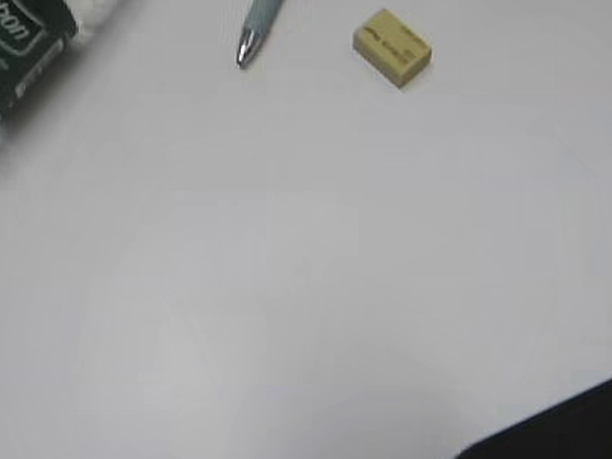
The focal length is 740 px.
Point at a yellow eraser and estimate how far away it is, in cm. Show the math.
Location: (385, 41)
Opposite edges: (376, 66), (408, 29)
Span in the image = sqrt((408 - 376)^2 + (66 - 29)^2) = 49 px
Real span: about 2.2 cm
Depth = focal length * real span / span in the image = 740 * 2.2 / 49 = 33.2 cm
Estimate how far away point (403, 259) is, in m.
0.330
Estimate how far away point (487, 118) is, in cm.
35.1
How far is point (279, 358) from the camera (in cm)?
31.5
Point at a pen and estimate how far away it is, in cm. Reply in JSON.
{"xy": [253, 23], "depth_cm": 34.9}
